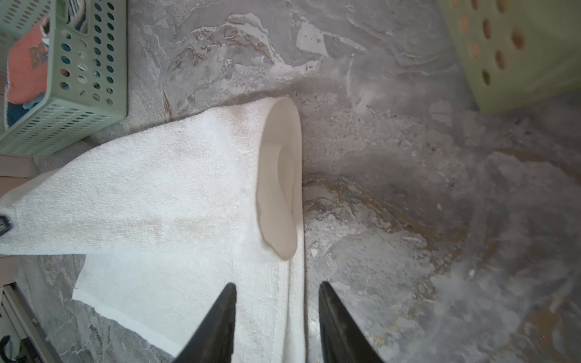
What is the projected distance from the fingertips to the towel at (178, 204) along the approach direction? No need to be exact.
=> 4 inches.
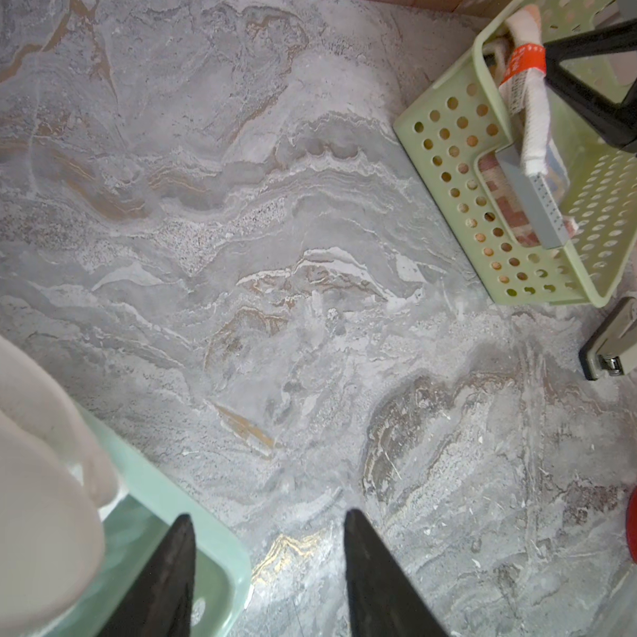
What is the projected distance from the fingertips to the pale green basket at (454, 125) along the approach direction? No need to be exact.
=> 9 inches.
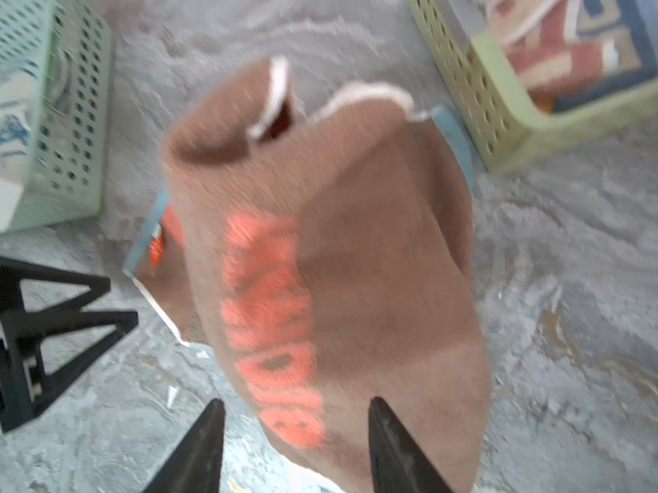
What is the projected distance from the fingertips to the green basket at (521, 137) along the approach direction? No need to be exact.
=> 4 inches.
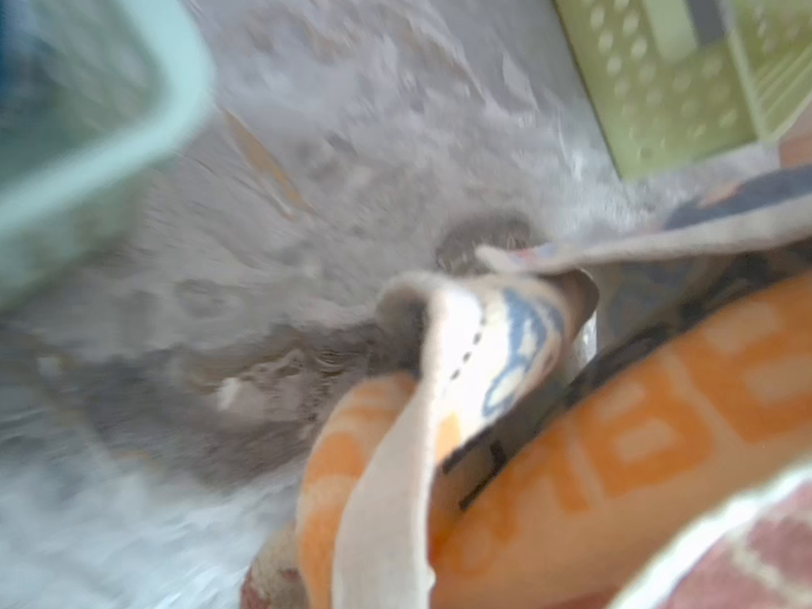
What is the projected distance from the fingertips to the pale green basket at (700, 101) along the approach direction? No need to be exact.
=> 9 inches.
